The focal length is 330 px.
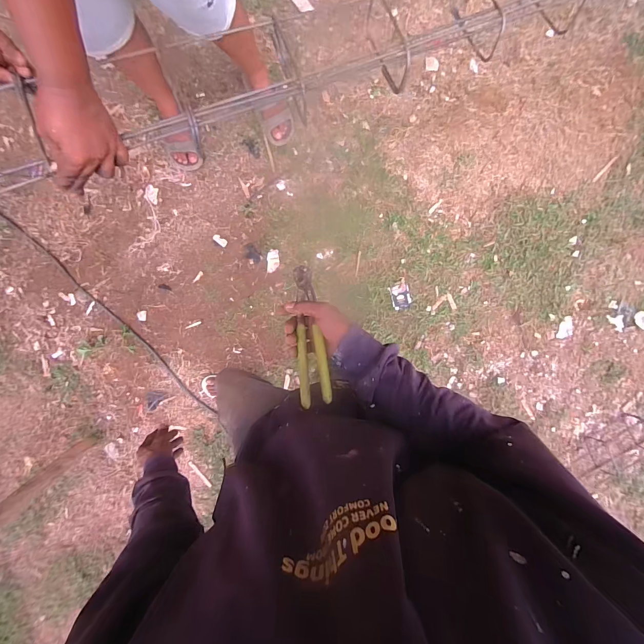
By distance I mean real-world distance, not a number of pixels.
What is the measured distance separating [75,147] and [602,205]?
1.90 m

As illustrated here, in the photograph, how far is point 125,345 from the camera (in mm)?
1296

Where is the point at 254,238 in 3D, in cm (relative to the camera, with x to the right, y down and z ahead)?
(-27.0, -33.4, 132.0)

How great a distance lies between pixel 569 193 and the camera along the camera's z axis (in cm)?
142.4

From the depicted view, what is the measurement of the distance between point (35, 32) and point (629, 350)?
2166 mm

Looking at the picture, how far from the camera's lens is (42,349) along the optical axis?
1.30 meters

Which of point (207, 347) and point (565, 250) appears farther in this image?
point (565, 250)

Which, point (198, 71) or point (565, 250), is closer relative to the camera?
point (198, 71)

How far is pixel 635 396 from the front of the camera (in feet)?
5.12

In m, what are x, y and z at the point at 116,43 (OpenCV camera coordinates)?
(-0.553, -0.748, 0.884)

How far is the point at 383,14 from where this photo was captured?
4.306 feet

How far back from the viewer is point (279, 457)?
39.5 centimetres

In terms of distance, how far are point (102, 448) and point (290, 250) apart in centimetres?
113.9

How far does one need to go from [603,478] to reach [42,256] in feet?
8.69

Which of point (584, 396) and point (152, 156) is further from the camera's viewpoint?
point (584, 396)

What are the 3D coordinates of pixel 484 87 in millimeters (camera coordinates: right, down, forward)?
(668, -965, 1354)

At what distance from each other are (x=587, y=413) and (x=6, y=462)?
2.56 metres

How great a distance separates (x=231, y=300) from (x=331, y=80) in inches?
38.24

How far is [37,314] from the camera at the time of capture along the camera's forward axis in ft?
4.24

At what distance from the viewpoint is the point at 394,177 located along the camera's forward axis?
53.18 inches

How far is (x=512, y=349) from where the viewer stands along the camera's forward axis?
1.49 metres
